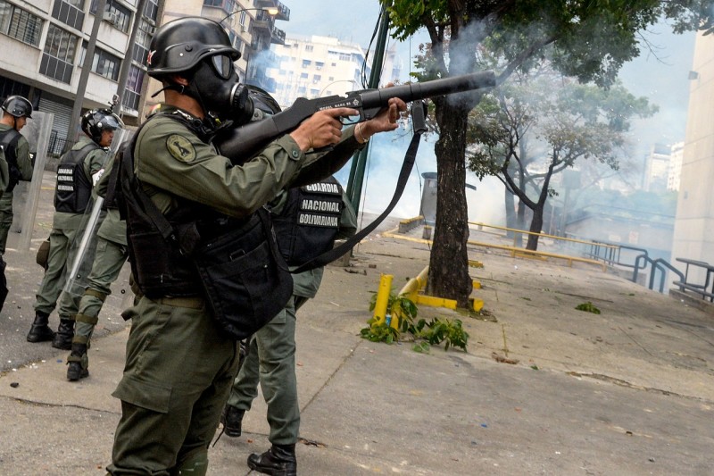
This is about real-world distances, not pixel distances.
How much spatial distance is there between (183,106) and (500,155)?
2711 cm

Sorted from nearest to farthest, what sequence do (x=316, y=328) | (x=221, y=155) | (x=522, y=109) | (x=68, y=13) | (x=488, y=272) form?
(x=221, y=155)
(x=316, y=328)
(x=488, y=272)
(x=522, y=109)
(x=68, y=13)

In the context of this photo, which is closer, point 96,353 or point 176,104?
point 176,104

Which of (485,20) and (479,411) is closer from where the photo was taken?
(479,411)

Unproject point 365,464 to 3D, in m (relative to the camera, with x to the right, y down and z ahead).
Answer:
(0.04, 1.17, 3.69)

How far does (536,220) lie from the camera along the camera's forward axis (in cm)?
2711

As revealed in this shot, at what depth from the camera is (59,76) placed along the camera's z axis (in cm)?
3083

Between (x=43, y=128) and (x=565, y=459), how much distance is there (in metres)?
4.85

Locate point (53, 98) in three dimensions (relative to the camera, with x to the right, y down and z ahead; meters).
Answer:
(-13.87, -6.37, 32.62)

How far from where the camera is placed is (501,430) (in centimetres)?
457

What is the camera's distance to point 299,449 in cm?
377

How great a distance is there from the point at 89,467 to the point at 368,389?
91.6 inches

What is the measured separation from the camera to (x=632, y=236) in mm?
48125

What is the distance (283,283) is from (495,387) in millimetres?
3770

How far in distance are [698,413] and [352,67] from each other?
70.7 m

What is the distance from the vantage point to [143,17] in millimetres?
38500

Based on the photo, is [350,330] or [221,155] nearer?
[221,155]

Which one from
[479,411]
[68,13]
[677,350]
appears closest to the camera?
[479,411]

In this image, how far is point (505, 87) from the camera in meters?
24.9

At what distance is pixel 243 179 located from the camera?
2088 mm

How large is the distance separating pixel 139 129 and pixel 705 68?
31995 millimetres

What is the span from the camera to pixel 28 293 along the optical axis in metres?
6.40

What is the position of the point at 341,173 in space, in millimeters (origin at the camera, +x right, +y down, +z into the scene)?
(-496, -2041, 22641)
